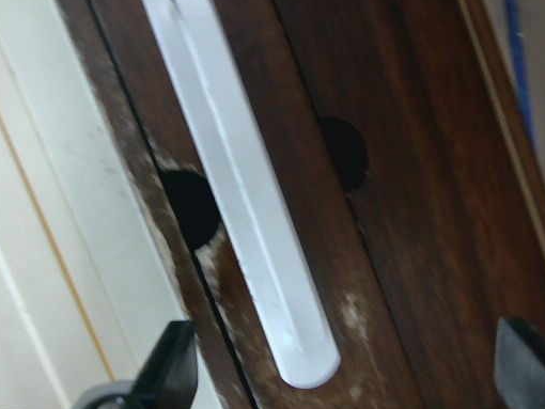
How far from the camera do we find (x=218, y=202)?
223 millimetres

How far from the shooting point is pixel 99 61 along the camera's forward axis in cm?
22.3

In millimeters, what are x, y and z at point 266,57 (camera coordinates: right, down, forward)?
(-3, -71, 239)

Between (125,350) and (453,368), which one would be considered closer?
(125,350)

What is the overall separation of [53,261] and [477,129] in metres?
0.218

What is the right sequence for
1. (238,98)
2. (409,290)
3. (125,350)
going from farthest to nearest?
(409,290), (125,350), (238,98)

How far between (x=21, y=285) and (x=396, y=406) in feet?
0.615

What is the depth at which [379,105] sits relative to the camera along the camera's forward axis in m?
0.251

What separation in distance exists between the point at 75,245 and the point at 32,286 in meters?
0.025

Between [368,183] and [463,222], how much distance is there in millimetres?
58

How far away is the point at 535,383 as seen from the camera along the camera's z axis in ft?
0.370

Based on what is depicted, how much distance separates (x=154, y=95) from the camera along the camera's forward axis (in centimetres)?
22.7

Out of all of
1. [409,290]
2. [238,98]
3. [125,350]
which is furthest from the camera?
[409,290]

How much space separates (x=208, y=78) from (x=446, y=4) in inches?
5.53

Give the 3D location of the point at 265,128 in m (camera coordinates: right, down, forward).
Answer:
(-0.003, -0.036, 0.239)

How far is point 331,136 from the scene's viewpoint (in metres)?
0.246

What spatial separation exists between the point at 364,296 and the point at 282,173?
0.074 metres

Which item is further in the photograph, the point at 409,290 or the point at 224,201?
the point at 409,290

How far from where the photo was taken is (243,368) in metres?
0.236

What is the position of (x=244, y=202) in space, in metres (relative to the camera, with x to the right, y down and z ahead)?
(-0.012, -0.001, 0.212)

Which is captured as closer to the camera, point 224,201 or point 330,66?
point 224,201

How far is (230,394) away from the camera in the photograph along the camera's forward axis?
0.235m

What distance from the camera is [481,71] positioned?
26.2 centimetres
